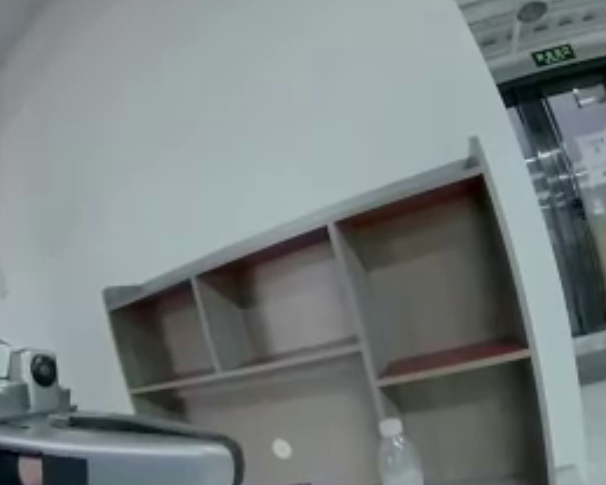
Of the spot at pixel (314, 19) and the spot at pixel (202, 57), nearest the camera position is the spot at pixel (314, 19).
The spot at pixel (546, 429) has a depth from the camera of 17 in.
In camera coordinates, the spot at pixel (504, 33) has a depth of 92 in.
